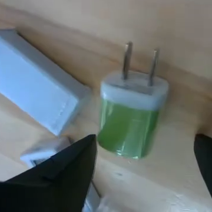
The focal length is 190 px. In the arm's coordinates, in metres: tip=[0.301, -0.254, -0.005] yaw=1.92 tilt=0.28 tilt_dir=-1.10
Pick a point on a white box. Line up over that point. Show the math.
White box: at (31, 79)
Spot straight below the gripper: (147, 140)
Error right in the image: about -0.061 m
Error up in the image: about 0.035 m
Image right, in the arm's axes = (cos(yaw), sin(yaw)) = (cos(1.92), sin(1.92)) = (-0.342, 0.940)
Image up, in the arm's axes = (-sin(yaw), cos(yaw)) = (-0.940, -0.342)
Move = error right * image right + error up * image up = -0.061 * (-0.342, 0.940) + 0.035 * (-0.940, -0.342) = (-0.012, -0.069) m
New position = tip + move = (0.301, -0.254) + (-0.012, -0.069) = (0.289, -0.323) m
Distance to move = sqrt((-0.012)^2 + (-0.069)^2) = 0.070 m
Lined up to begin with (within 0.02 m)? 0.070 >= 0.02, so no
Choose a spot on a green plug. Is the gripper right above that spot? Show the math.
Green plug: at (133, 116)
Spot straight below the gripper: (147, 140)
Error right in the image: about -0.003 m
Error up in the image: about 0.023 m
Image right, in the arm's axes = (cos(yaw), sin(yaw)) = (cos(1.92), sin(1.92)) = (-0.342, 0.940)
Image up, in the arm's axes = (-sin(yaw), cos(yaw)) = (-0.940, -0.342)
Move = error right * image right + error up * image up = -0.003 * (-0.342, 0.940) + 0.023 * (-0.940, -0.342) = (-0.021, -0.011) m
New position = tip + move = (0.301, -0.254) + (-0.021, -0.011) = (0.280, -0.265) m
Distance to move = sqrt((-0.021)^2 + (-0.011)^2) = 0.024 m
Lined up (within 0.02 m)? 0.024 >= 0.02, so no
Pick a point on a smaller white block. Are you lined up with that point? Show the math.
Smaller white block: at (46, 151)
Spot straight below the gripper: (147, 140)
Error right in the image: about -0.066 m
Error up in the image: about -0.015 m
Image right, in the arm's axes = (cos(yaw), sin(yaw)) = (cos(1.92), sin(1.92)) = (-0.342, 0.940)
Image up, in the arm's axes = (-sin(yaw), cos(yaw)) = (-0.940, -0.342)
Move = error right * image right + error up * image up = -0.066 * (-0.342, 0.940) + (-0.015) * (-0.940, -0.342) = (0.037, -0.057) m
New position = tip + move = (0.301, -0.254) + (0.037, -0.057) = (0.338, -0.311) m
Distance to move = sqrt(0.037^2 + (-0.057)^2) = 0.068 m
Lined up (within 0.02 m)? 0.068 >= 0.02, so no
